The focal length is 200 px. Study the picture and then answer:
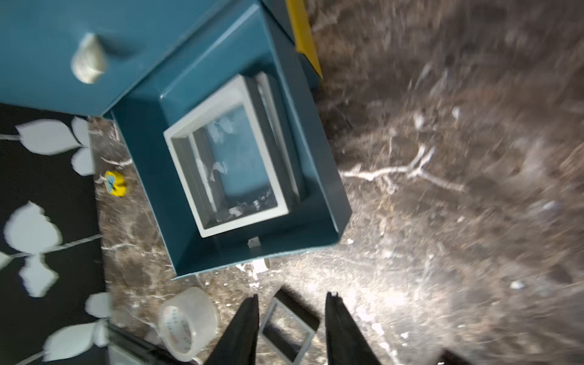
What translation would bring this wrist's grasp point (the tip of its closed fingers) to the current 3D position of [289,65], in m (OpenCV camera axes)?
(-0.001, -0.129, 0.046)

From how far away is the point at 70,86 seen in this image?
5.75 inches

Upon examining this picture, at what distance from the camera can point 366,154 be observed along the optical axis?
234mm

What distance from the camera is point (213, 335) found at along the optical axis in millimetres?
363

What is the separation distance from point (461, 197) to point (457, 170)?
0.98 inches

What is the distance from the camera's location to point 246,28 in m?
0.17

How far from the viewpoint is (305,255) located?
0.28 m

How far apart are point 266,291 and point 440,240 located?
23.5cm

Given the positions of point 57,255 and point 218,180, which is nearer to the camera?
point 218,180

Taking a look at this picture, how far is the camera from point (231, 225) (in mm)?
192

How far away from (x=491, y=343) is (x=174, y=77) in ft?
1.31

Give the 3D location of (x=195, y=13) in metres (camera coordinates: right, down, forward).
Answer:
(-0.056, -0.097, 0.122)

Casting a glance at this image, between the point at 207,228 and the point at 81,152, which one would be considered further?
the point at 81,152

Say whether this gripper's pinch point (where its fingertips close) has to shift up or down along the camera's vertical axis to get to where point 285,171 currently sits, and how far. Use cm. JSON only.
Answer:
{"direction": "up", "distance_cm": 6.3}

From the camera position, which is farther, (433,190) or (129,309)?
(129,309)

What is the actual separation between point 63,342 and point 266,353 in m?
0.53

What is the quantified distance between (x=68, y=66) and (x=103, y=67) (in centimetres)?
3.6

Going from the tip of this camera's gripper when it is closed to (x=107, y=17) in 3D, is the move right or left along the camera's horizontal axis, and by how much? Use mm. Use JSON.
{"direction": "left", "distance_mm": 98}

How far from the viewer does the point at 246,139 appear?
0.20 m

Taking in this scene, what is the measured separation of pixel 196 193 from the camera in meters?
0.21

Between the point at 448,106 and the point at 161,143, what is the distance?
0.978ft

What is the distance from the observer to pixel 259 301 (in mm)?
318

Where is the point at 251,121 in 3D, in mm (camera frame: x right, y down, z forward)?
(-30, -48, 162)

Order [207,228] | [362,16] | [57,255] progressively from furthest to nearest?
[57,255]
[362,16]
[207,228]

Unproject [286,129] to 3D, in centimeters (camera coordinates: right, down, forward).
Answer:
(-0.2, -4.7, 17.9)

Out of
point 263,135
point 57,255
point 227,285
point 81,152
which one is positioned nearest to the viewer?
point 263,135

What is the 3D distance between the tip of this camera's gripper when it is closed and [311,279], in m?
0.19
